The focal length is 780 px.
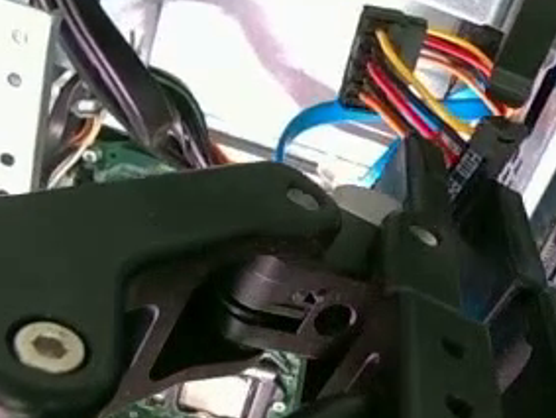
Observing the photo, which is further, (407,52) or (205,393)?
(205,393)

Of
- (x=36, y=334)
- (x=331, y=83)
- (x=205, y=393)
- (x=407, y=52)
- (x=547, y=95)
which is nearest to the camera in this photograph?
(x=36, y=334)

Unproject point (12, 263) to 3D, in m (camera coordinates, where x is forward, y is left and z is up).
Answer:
(0.084, 0.027, -0.006)

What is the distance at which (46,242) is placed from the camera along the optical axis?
8.8 cm

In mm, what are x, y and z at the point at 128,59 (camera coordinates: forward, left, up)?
(216, 39, 39)

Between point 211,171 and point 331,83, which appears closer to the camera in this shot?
point 211,171

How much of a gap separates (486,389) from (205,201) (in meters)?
0.04

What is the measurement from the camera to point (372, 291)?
11.0 cm

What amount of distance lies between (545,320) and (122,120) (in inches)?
6.20

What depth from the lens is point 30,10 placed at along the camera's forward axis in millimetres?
171

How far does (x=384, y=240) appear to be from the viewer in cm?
11.8

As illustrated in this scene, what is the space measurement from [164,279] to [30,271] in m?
0.02

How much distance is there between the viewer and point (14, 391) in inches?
2.79

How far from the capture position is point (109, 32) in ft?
0.69

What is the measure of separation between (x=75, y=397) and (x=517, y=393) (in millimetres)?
71

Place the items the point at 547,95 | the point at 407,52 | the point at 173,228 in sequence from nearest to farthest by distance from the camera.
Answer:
the point at 173,228
the point at 407,52
the point at 547,95

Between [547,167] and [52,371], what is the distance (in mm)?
143

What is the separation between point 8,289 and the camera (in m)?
0.08

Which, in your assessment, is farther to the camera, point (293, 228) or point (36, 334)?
point (293, 228)

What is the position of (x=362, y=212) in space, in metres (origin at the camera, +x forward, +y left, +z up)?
(0.127, -0.014, -0.001)

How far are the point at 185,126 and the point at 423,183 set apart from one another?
5.90 inches

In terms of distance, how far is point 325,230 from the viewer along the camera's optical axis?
11.4 cm

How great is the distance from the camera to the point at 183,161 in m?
0.29
